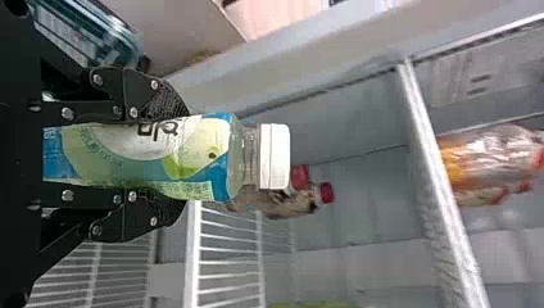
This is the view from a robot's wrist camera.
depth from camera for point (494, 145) I'd estimate 28.9cm.
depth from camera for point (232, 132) I'd estimate 15.0cm.
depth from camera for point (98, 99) I'd estimate 12.9cm.
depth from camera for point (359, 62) I'd estimate 34.5cm.
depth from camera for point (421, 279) I'd estimate 51.3cm.
